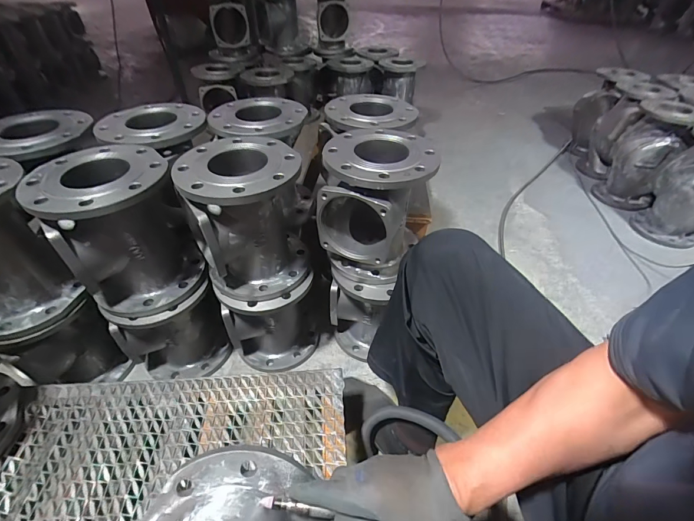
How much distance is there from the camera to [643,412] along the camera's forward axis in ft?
1.018

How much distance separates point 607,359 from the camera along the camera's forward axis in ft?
1.051

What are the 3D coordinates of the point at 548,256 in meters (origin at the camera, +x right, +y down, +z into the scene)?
(0.702, -0.014, 1.184)

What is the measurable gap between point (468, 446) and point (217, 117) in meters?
0.765

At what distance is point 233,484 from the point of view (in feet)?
1.236

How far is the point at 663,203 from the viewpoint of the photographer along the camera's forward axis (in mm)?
1151

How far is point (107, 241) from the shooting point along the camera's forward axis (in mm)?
597

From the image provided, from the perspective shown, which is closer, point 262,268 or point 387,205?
point 387,205

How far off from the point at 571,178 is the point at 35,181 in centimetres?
187.8

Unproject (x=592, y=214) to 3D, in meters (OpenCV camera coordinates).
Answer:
(0.987, -0.184, 1.367)

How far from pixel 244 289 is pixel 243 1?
1408 millimetres

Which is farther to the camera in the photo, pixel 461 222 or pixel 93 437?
pixel 461 222

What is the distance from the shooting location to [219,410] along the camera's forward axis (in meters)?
0.589

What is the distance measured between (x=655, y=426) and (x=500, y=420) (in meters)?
0.131

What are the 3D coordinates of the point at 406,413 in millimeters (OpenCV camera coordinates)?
(104, 268, 592)

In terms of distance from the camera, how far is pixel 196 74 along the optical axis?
4.646 ft

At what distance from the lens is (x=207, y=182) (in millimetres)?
550

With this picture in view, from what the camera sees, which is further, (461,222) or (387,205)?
(461,222)

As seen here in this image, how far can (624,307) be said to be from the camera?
1.020m

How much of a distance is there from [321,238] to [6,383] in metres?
0.615

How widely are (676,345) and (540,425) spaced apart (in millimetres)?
135

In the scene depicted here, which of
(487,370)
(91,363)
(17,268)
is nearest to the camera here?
(487,370)

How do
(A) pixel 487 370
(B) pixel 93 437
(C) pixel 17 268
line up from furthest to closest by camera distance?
(C) pixel 17 268, (B) pixel 93 437, (A) pixel 487 370
